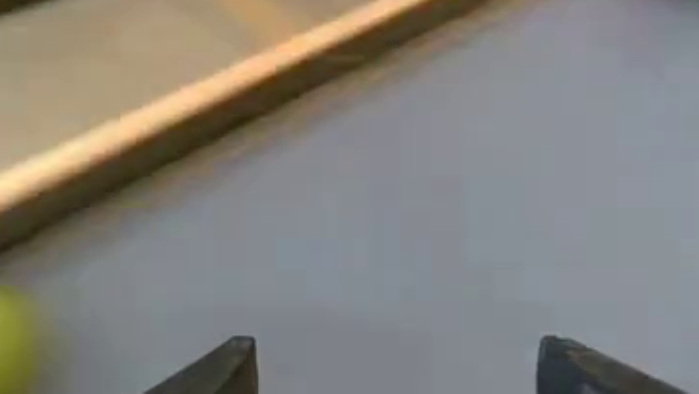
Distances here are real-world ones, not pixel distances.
The estimated distance from point (468, 361) to point (540, 274) is 0.074 m.
From the viewpoint of this photo, point (408, 33) is 0.434 m away.
Point (663, 144) sits 0.441 m from the camera.
Point (663, 144) lies at a distance from point (270, 179) of about 0.278 m.
In camera coordinates, point (540, 274) has a depth of 0.352 m.
The real-world distance between point (305, 264) and point (422, 253) is approximately 0.065 m.
